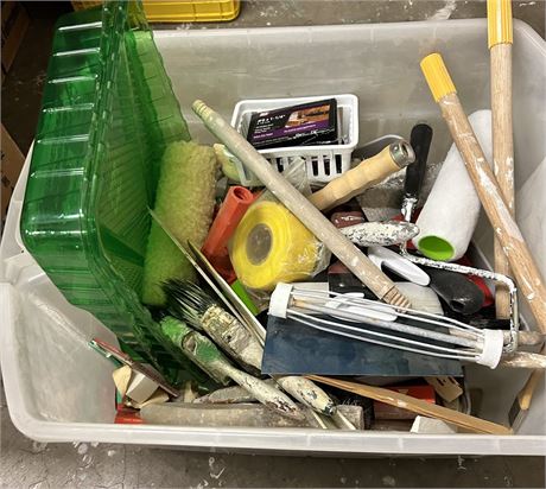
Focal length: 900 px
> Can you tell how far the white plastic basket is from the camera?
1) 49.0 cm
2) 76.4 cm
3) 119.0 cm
3
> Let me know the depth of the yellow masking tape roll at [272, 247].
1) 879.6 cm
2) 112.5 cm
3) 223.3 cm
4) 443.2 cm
2
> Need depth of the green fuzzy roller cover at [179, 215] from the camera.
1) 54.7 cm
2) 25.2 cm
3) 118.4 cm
3
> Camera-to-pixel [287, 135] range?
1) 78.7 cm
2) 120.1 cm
2
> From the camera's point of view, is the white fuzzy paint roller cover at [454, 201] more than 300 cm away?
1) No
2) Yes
1
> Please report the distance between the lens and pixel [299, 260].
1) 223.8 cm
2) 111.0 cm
2
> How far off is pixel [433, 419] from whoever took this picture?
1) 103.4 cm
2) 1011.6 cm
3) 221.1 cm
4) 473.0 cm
1
